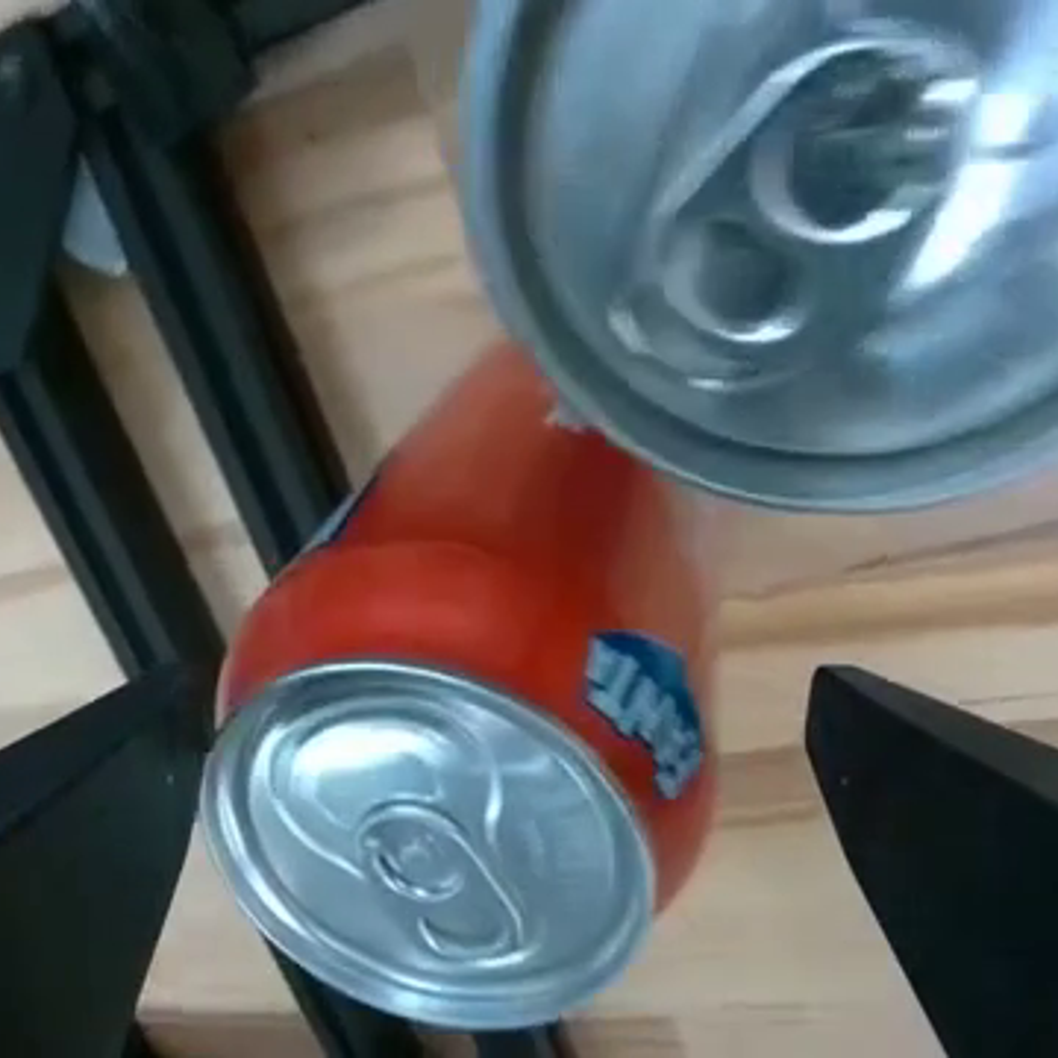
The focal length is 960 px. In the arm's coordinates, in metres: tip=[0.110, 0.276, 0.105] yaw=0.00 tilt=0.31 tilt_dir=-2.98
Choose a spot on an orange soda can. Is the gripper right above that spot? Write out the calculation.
Orange soda can: pixel (465, 753)
Spot straight below the gripper: (513, 705)
Gap right in the image ≈ -0.003 m
Gap up in the image ≈ 0.000 m
Image right, in the arm's axes = (cos(yaw), sin(yaw)) = (cos(0.00), sin(0.00)) = (1.000, 0.000)
Image up, in the arm's axes = (-sin(yaw), cos(yaw)) = (0.000, 1.000)
Move = gap right · image right + gap up · image up = -0.003 · (1.000, 0.000) + 0.000 · (0.000, 1.000) = (-0.003, 0.000) m
Goal = tip + move = (0.110, 0.276) + (-0.003, 0.000) = (0.107, 0.276) m
Distance to move = √((-0.003)² + 0.000²) = 0.003 m
Lined up (within 0.02 m)? 0.003 < 0.02, so yes
